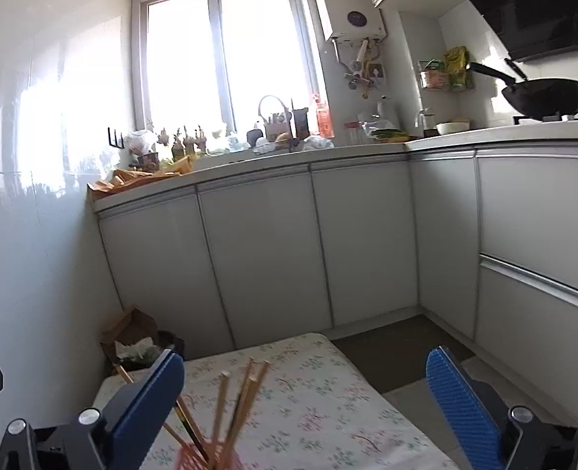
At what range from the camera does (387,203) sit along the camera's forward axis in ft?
3.64

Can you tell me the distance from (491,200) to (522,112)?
353mm

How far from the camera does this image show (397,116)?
1507 millimetres

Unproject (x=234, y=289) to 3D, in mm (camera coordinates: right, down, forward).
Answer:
(-198, 194, 1063)

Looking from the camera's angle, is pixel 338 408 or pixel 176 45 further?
pixel 176 45

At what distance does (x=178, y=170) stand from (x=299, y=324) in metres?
0.80

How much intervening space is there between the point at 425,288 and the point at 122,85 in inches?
71.43

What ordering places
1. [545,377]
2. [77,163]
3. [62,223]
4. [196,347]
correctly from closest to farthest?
1. [545,377]
2. [62,223]
3. [77,163]
4. [196,347]

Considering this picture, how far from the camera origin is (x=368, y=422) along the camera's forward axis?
0.40 metres

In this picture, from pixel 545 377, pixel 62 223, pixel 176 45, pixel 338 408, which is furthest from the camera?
pixel 176 45

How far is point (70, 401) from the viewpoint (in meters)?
0.52

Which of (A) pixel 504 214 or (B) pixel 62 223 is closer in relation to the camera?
(A) pixel 504 214

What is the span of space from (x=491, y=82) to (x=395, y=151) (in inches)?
27.30

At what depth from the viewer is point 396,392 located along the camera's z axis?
82.9 cm

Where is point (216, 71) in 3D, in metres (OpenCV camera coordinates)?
(-0.426, -0.960, 1.543)

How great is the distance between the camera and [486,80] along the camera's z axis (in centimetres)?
108.8

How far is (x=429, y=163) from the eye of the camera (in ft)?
3.15

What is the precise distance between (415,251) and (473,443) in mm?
1195

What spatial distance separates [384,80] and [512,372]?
1.59 meters

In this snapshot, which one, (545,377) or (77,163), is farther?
(77,163)

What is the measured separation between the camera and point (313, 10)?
56.74 inches

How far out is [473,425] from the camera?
0.06 metres

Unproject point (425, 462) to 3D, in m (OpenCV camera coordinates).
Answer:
(0.184, 0.304, 0.292)
